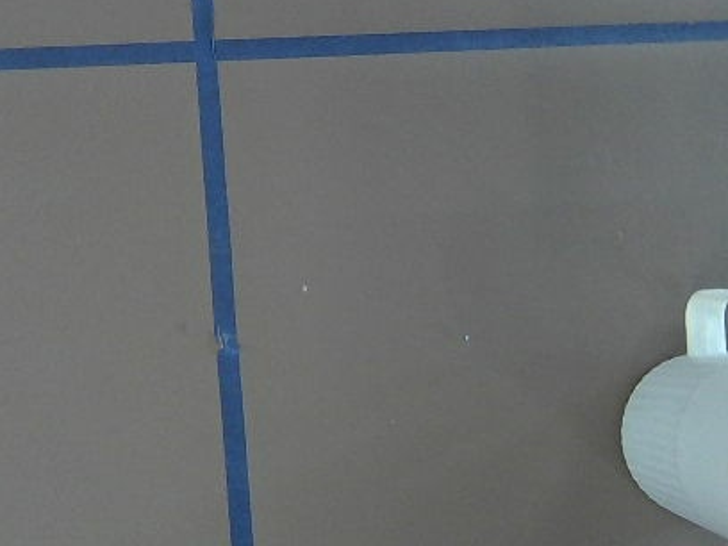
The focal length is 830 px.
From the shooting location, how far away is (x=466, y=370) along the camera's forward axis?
38.6 centimetres

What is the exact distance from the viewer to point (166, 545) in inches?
14.24

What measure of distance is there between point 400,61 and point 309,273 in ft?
0.357

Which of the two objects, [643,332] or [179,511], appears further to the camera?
[643,332]

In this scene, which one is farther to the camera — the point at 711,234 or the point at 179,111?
the point at 711,234

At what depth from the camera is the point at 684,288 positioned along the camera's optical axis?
15.85 inches

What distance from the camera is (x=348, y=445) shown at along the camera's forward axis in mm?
376

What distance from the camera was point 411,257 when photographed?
1.269ft

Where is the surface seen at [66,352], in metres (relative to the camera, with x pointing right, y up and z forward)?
(-0.132, -0.035, 0.363)

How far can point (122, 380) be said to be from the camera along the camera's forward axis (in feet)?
1.197

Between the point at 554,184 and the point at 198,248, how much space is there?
169 mm

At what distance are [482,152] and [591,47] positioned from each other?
0.246ft

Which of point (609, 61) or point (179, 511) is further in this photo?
point (609, 61)

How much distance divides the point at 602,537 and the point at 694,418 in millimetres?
88

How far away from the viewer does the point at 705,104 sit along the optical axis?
41.1 centimetres

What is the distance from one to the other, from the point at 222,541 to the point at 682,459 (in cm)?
19.8

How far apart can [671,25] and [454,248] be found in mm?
154

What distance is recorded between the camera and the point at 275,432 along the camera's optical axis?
0.372 m

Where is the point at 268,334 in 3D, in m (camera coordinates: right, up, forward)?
(-0.043, -0.028, 0.375)

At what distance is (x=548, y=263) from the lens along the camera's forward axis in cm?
39.5

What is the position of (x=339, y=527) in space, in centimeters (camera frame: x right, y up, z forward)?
(-1.1, -11.5, 37.3)
